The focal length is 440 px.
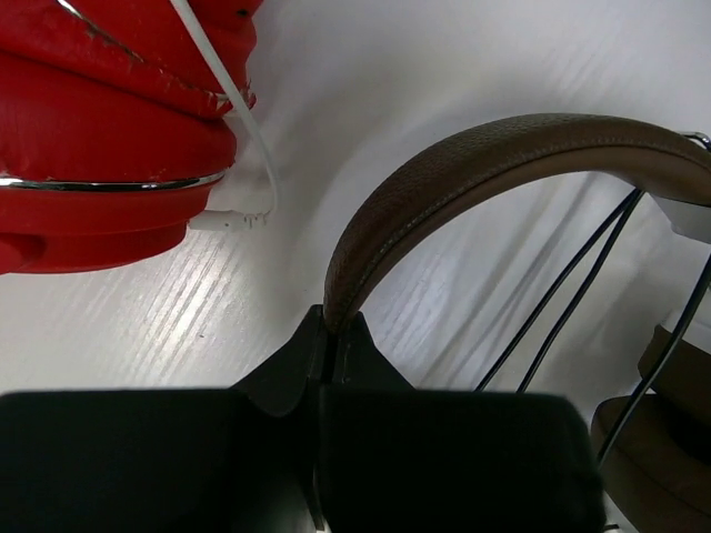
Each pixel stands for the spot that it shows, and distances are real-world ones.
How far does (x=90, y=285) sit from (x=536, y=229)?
180 millimetres

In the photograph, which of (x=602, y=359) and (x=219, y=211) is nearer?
(x=219, y=211)

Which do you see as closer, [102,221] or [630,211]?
[102,221]

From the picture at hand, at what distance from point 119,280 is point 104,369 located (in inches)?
1.49

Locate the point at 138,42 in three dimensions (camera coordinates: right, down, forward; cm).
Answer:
(-4.4, -4.6, 8.7)

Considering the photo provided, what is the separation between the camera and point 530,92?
17.0cm

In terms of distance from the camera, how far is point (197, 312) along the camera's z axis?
0.172 meters

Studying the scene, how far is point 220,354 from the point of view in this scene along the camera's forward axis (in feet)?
0.584

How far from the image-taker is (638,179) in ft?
0.396

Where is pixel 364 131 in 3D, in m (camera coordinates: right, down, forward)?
(0.004, -0.052, 0.164)

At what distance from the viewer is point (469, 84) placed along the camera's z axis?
16.5 centimetres

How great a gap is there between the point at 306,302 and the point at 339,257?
59mm

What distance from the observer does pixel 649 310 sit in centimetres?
20.7

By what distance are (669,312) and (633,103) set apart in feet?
0.334

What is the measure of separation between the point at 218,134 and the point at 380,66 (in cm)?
7.7

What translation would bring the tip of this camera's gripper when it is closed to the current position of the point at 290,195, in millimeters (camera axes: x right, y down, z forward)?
(-19, -45, 16)

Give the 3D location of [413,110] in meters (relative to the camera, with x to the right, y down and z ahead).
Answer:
(0.022, -0.061, 0.164)

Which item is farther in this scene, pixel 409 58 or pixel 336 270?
pixel 409 58

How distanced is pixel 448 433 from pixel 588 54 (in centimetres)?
18.8

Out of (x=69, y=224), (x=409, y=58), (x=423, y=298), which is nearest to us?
(x=69, y=224)

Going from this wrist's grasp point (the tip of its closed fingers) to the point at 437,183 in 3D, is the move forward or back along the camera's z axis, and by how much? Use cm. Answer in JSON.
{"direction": "back", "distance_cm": 3.9}

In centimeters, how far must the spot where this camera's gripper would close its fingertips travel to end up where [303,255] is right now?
3.5

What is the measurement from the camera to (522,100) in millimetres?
170

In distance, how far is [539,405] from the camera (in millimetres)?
34

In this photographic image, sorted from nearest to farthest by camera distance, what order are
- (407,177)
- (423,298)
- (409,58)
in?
(407,177)
(409,58)
(423,298)

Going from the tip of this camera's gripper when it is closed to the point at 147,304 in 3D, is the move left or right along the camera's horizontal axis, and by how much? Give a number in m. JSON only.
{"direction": "left", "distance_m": 0.074}

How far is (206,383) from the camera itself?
0.181 metres
